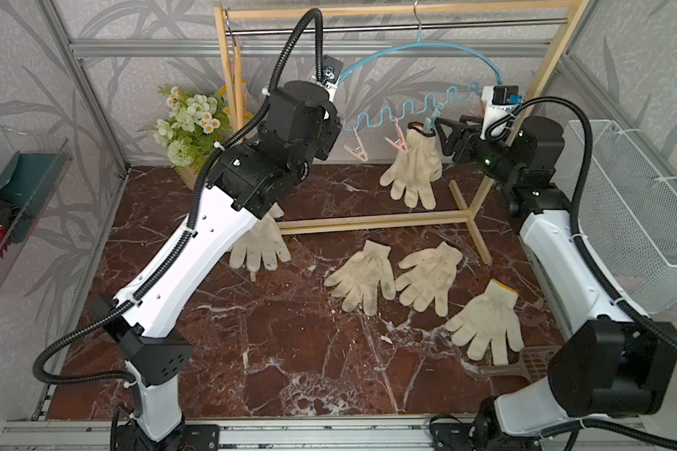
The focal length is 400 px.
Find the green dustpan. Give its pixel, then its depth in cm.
(27, 184), 78.2 cm
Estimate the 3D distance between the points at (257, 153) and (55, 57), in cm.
74.7
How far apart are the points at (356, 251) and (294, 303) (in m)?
0.214
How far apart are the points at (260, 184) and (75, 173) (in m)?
0.785
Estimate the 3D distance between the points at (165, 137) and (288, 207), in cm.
38.4
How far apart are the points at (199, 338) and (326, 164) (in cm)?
63.0
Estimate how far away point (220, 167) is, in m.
0.470
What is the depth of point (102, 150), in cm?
115.2
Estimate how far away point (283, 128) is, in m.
0.461
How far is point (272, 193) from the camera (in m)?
0.466
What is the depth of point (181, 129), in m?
0.894
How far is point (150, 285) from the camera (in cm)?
43.4
